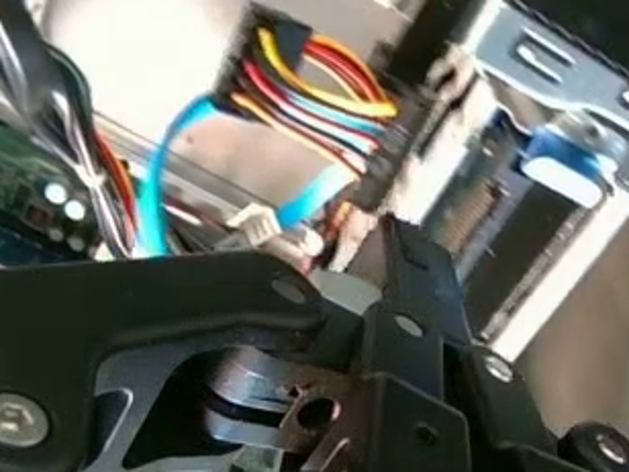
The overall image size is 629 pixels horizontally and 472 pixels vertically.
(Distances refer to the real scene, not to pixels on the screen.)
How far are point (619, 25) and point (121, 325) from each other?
0.109 m

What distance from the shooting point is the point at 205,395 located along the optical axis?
0.110m

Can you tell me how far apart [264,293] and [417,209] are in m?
0.092

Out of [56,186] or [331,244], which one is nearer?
[331,244]

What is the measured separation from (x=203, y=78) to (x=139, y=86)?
0.088 ft

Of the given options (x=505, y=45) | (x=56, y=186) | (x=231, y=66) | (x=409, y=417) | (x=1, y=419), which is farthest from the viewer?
(x=56, y=186)

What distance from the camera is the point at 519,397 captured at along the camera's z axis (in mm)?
118

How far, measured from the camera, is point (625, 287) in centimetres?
28.4

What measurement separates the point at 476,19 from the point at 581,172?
0.041 metres

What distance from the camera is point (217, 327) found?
10.1 centimetres

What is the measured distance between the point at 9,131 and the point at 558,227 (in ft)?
0.795

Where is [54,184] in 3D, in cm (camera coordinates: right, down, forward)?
(-10.7, -2.0, 33.9)

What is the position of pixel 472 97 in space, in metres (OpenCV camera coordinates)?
(0.040, -0.035, 0.208)

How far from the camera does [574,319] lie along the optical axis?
30.9 centimetres

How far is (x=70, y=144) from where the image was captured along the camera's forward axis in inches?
10.91

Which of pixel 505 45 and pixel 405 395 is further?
pixel 505 45

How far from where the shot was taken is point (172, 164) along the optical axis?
1.169 ft

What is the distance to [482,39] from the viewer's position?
15.8 centimetres

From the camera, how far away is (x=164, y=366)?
97 mm

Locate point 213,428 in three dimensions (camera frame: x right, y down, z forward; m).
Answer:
(-0.014, 0.027, 0.111)

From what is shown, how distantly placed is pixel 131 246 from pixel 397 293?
18.4 cm

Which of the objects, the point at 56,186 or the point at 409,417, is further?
the point at 56,186

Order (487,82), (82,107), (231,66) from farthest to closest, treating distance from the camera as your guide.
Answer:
1. (82,107)
2. (487,82)
3. (231,66)
